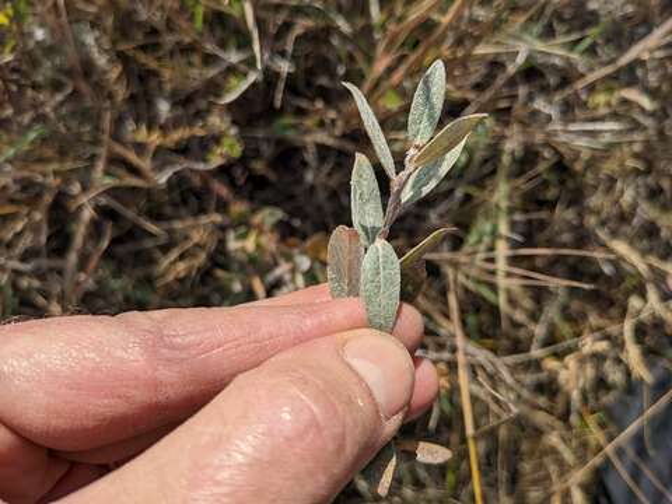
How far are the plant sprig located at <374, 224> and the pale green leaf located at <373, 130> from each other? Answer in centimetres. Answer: 1.9cm
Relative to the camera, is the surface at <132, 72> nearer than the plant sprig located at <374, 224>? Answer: no
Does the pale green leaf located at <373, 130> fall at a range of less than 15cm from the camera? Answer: no
